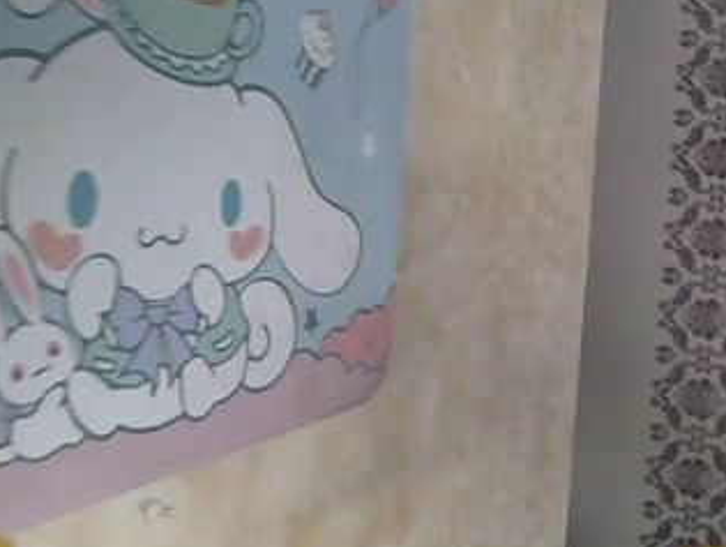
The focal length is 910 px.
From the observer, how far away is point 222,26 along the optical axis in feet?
0.50

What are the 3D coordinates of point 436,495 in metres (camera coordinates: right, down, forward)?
(0.035, 0.107, 0.441)

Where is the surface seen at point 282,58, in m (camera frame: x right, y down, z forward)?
(-0.015, -0.040, 0.168)

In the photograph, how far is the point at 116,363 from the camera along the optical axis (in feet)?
0.45

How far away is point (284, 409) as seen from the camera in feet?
0.59

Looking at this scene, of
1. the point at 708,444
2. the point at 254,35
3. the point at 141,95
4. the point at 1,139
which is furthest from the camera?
the point at 708,444

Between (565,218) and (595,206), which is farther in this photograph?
(595,206)

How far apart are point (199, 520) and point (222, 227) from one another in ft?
0.49

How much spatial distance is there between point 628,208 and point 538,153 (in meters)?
0.20

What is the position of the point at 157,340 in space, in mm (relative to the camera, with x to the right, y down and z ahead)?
(-33, 11, 145)

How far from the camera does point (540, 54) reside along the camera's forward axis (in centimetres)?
52.1

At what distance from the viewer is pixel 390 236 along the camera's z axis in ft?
0.70

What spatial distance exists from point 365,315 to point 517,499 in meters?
0.37

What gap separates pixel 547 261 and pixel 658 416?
0.21 meters

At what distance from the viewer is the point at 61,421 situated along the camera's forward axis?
12.9cm

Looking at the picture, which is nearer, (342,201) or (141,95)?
(141,95)

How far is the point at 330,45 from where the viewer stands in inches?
7.19

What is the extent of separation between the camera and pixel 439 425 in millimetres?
434

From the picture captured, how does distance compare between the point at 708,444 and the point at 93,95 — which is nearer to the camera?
the point at 93,95

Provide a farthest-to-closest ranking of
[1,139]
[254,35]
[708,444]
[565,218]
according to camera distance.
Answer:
[708,444] > [565,218] > [254,35] > [1,139]

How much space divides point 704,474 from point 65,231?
64.4 cm

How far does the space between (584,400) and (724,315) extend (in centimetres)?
12.5

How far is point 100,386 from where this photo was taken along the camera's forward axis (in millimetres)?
135
